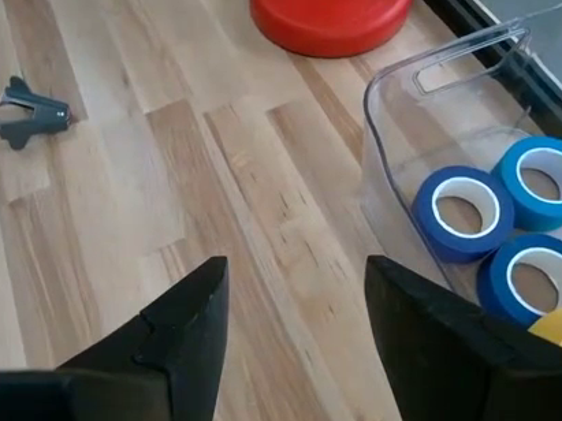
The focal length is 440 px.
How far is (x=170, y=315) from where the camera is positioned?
0.240 ft

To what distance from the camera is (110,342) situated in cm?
6.5

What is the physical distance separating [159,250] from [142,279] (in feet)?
0.075

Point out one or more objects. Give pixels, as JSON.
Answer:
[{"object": "clear bin", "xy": [458, 60]}]

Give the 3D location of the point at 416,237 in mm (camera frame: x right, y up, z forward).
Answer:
(94, -18, 313)

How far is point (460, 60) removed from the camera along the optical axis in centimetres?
37.7

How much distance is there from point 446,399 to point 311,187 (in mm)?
264

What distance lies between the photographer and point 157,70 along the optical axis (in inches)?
15.07

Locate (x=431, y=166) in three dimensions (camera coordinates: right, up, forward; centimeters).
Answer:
(11.3, 3.4, 33.6)

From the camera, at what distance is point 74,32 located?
1.330 feet

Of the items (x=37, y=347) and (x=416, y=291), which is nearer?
(x=416, y=291)

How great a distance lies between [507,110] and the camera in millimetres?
355

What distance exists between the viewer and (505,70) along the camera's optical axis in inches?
14.21

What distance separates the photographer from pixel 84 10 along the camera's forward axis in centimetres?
41.7

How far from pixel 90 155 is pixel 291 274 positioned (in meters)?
0.188

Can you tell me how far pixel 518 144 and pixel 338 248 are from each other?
0.143 metres

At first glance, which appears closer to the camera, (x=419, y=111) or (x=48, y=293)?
(x=48, y=293)
